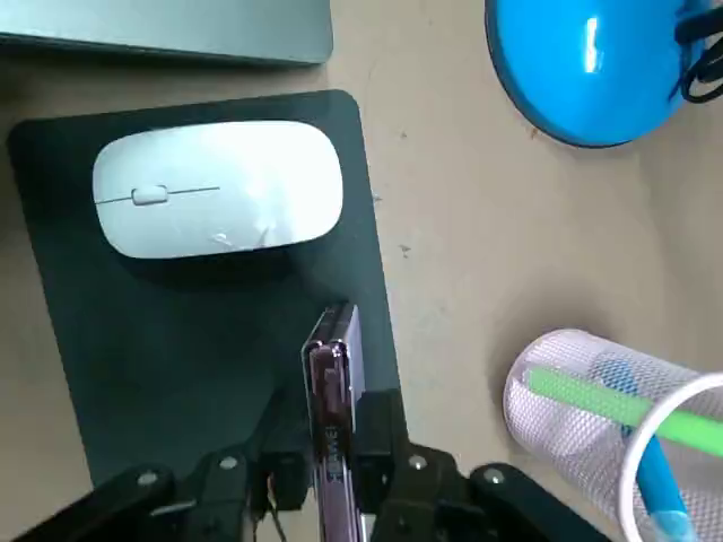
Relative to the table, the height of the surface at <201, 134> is twenty-five millimetres.
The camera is two hundred thirty-one millimetres above the table.
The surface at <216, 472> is one hundred thirty-three millimetres above the table.
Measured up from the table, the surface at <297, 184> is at twenty-four millimetres.
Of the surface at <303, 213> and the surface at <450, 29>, the surface at <450, 29> is lower.
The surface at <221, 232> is twenty-five millimetres above the table.
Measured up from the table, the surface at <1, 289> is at zero millimetres.
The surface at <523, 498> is one hundred fifty-five millimetres above the table.
